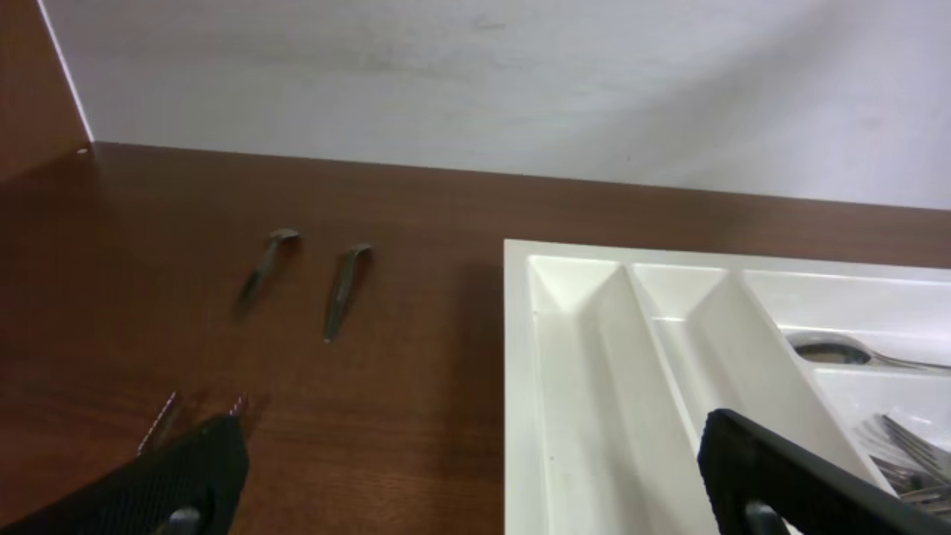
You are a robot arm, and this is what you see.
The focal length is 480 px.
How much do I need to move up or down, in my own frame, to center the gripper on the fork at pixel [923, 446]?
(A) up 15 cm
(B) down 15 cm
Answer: B
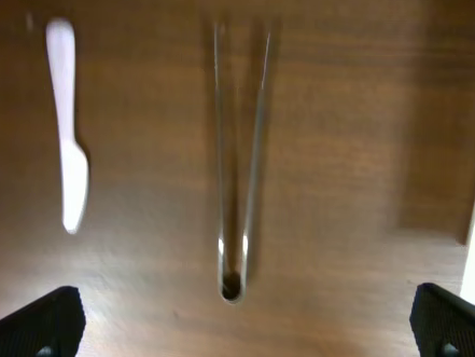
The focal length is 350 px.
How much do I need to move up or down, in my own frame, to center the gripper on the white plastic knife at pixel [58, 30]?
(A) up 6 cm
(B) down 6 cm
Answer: A
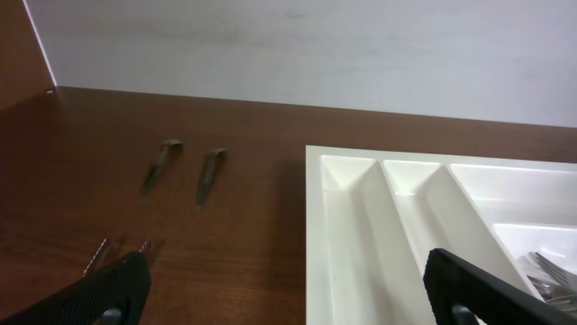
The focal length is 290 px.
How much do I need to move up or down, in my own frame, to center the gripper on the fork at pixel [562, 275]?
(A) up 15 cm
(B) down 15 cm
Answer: B
